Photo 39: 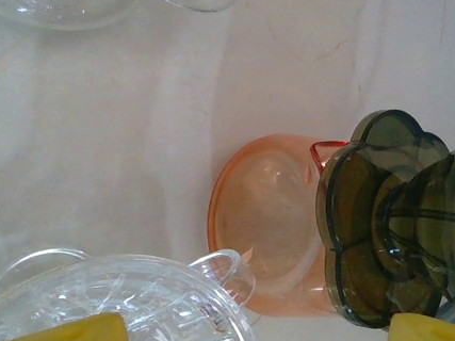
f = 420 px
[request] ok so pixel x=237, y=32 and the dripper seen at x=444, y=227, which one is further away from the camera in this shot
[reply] pixel x=237, y=32
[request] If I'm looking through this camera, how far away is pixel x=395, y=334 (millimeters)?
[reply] 85 mm
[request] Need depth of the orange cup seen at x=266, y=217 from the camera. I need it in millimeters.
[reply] 248 mm
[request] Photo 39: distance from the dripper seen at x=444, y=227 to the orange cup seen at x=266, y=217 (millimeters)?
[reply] 128 mm
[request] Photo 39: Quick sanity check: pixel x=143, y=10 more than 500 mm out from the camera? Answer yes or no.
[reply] no
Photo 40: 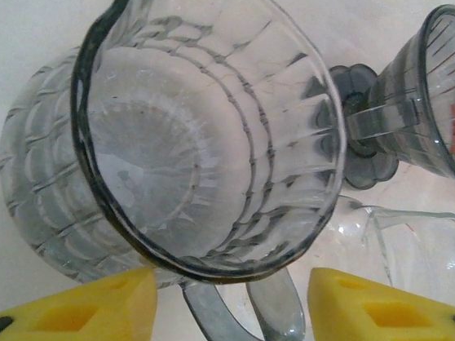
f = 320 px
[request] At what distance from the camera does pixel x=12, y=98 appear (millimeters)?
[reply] 135 mm
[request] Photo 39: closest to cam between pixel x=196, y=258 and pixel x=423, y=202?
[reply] pixel x=423, y=202
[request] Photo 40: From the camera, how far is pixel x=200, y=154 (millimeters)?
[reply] 165 mm
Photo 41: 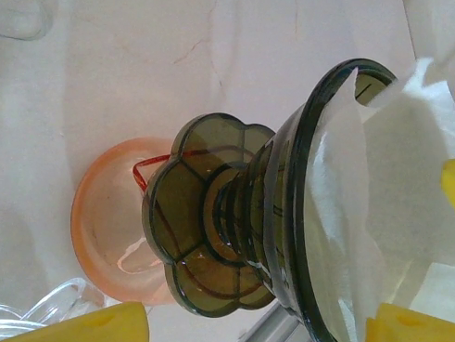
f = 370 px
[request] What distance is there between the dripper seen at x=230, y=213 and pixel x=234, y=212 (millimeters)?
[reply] 4 mm
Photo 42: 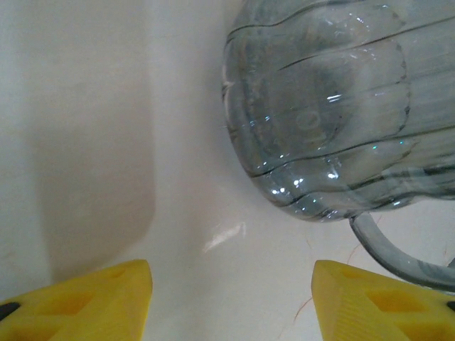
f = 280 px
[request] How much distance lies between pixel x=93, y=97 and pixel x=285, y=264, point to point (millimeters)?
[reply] 112 mm
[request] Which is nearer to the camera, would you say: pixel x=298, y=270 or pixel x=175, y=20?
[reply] pixel x=175, y=20
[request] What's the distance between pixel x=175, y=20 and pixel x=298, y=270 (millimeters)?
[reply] 127 mm
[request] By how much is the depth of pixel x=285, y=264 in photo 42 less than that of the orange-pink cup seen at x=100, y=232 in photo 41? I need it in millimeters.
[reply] 83 mm
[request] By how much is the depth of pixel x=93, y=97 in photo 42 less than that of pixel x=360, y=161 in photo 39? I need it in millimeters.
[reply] 75 mm
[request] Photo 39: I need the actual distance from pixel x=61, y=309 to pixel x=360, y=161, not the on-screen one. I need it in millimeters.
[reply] 141 mm
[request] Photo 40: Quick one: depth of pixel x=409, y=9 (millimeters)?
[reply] 316 mm
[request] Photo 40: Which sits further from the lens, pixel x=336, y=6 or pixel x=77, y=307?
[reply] pixel x=336, y=6
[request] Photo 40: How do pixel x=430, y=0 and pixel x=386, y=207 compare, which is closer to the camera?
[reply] pixel x=386, y=207
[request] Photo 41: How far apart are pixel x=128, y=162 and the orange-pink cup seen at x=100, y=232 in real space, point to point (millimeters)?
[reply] 47 mm
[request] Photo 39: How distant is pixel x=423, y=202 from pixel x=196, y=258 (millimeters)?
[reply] 123 mm
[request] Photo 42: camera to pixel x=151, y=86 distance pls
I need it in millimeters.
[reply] 99 mm
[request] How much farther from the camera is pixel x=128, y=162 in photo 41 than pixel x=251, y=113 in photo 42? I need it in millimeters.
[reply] 144 mm
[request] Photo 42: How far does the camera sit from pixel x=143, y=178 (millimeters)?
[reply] 98 mm
